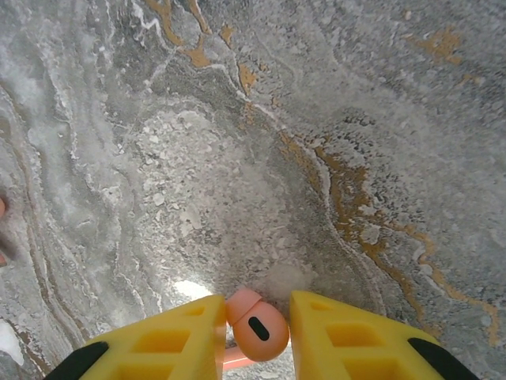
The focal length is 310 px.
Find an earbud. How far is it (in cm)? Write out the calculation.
Location: (258, 326)
Edge pixels: (233, 294), (277, 355)
Size in pixels = √((277 - 233)² + (355 - 294)²) = 75 px
Physical size ≈ 2.1 cm
Distance = focal length · physical size / size in pixels = 310 · 2.1 / 75 = 8.7 cm
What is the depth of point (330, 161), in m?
0.08
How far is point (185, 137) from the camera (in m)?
0.09
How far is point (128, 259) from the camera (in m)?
0.11
